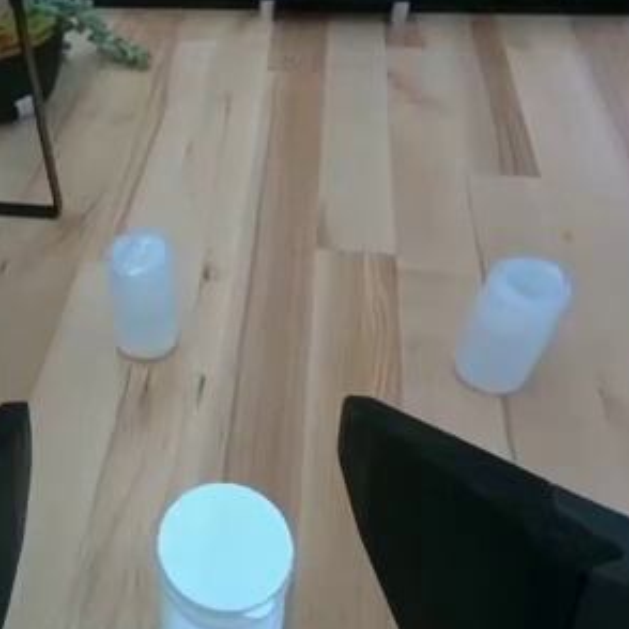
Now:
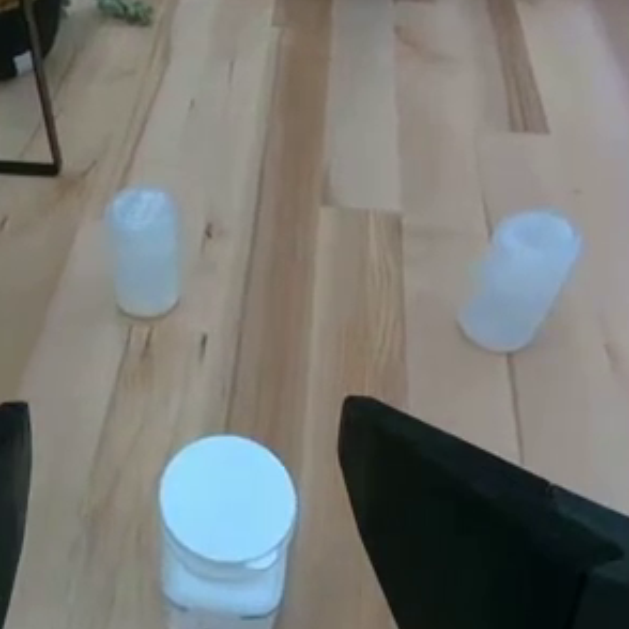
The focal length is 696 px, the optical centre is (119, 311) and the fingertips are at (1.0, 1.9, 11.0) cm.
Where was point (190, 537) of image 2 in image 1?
[187, 586]
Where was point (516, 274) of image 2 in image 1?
[509, 318]
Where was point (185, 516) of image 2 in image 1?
[183, 564]
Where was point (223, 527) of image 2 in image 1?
[221, 575]
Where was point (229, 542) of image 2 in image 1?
[227, 590]
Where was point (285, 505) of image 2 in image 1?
[282, 555]
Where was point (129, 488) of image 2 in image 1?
[128, 533]
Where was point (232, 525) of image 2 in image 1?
[229, 573]
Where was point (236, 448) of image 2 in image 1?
[233, 495]
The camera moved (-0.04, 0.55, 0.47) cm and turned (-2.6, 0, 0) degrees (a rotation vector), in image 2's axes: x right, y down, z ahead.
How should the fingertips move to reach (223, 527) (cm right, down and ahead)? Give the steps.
In image 1: (221, 575)
Lens distortion: small, but the shift is too small to rely on once the turn is undone
Depth by eye ~ 19.4 cm
Right of the camera = (x - centre x) * depth / focal length = (223 - 119) * 19.4 / 696 = 2.9 cm
Down from the camera = (y - centre y) * depth / focal length = (527 - 311) * 19.4 / 696 = 6.0 cm
Offset = (right, down, depth) - fingertips = (2.9, 6.0, 19.4) - (1.0, 1.9, 11.0) = (1.9, 4.1, 8.4) cm
Between the fingers? no
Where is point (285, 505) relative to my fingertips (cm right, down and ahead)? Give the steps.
In image 1: (282, 555)
Lens distortion: small
With the camera's turn undone = (282, 555) rotated by (2.6, 0, 0) degrees = (280, 520)
Shift in y = 520 - 505 = 15 px
Pixels from centre = 520 - 311 = 209 px
Depth = (focal length * move down - pixels from centre * move ahead) / shift = (696 * 0.55 - 209 * 0.47) / 15 = (382.8 - 98.23) / 15 = 284.57 / 15 = 19.0 cm
Right of the camera = (x - centre x) * depth / focal length = (285 - 119) * 19.0 / 696 = 4.5 cm
Down from the camera = (y - centre y) * depth / focal length = (505 - 311) * 19.0 / 696 = 5.3 cm
Offset = (right, down, depth) - fingertips = (4.5, 5.3, 19.0) - (1.0, 1.9, 11.0) = (3.5, 3.4, 8.0) cm
Between the fingers? no
